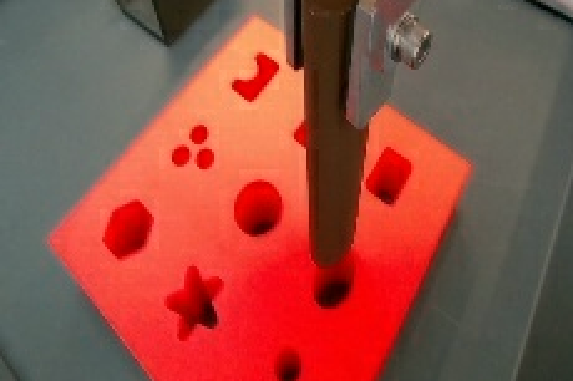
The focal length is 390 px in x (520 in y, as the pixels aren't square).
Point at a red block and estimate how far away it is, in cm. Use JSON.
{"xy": [270, 357], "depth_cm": 24.5}
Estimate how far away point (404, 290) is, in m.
0.26
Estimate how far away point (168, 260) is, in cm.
27.4
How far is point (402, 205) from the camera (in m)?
0.29
